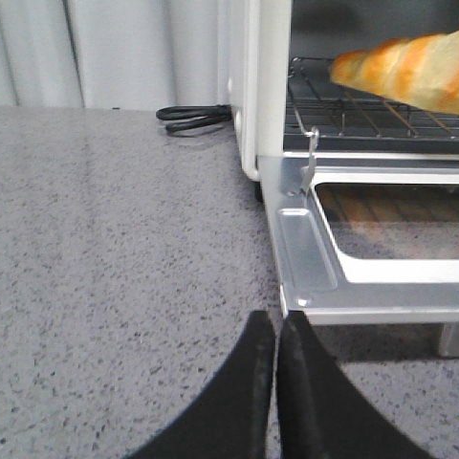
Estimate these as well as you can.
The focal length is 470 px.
[request] Relative to my gripper, is the oven at (408, 233) on the left or the right?
[reply] It's right for the oven at (408, 233).
